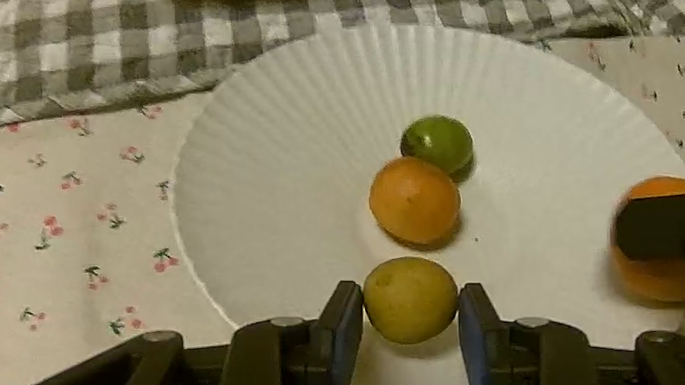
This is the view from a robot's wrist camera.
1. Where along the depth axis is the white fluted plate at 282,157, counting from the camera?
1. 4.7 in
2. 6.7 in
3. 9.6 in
3
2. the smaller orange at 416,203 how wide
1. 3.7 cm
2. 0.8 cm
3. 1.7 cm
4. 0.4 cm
1
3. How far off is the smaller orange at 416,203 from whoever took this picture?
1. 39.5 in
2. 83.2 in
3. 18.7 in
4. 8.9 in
4
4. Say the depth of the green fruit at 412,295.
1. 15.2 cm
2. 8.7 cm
1
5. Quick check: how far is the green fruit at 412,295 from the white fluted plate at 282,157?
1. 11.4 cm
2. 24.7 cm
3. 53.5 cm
1
